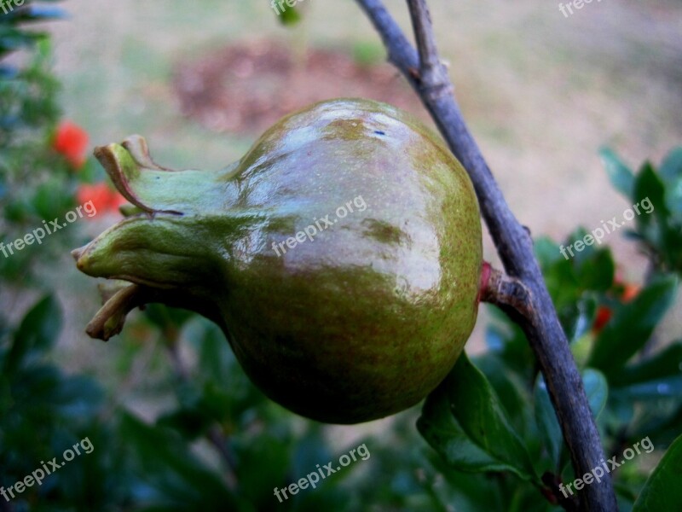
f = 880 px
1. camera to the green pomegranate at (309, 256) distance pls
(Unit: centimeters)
around 17.0 cm
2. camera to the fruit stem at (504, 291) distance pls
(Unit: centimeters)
around 18.3 cm
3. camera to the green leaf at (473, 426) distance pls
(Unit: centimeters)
around 19.0 cm
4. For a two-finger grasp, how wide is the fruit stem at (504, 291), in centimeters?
around 0.7 cm
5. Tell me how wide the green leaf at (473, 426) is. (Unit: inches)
around 0.7 in
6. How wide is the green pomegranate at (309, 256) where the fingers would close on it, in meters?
around 0.063 m
